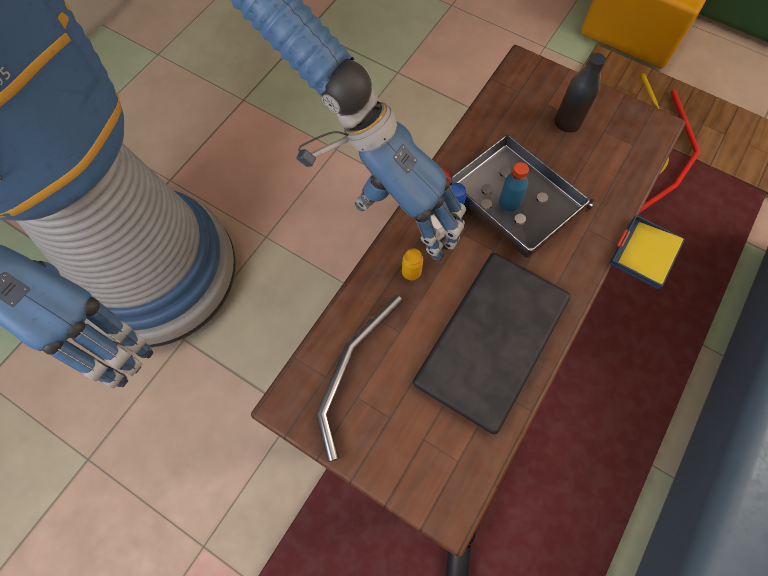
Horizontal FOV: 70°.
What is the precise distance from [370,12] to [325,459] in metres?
2.28

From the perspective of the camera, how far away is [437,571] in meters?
1.71

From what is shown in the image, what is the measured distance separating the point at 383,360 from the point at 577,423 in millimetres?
1029

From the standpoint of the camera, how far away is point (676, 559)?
144.2 centimetres

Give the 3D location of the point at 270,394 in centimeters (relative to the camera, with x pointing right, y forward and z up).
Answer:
(-23.6, 113.4, -22.1)

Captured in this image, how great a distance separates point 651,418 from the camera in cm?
188.7

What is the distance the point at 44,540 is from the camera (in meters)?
1.75

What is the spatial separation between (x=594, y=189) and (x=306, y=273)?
114.5cm

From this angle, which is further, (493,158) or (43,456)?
(43,456)

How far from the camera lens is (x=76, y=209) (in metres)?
1.38

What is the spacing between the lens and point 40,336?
0.77 meters

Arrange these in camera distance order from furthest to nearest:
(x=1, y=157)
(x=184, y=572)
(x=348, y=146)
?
(x=348, y=146)
(x=184, y=572)
(x=1, y=157)

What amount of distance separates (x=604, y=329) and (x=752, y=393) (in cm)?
53.4

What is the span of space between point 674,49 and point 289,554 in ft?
8.34

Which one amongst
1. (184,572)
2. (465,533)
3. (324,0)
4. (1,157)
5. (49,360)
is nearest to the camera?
(465,533)

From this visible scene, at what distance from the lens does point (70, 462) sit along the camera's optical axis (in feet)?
6.06

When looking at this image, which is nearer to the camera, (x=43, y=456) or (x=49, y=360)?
(x=43, y=456)

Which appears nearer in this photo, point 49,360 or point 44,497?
point 44,497

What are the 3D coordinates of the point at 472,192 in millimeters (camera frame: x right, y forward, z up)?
(210, 1296, 227)

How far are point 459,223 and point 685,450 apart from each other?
127.7 centimetres

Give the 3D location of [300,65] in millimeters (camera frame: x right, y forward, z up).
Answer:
(-126, 825, 336)

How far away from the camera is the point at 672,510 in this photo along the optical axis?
1605 millimetres

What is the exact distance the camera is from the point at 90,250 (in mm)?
1507
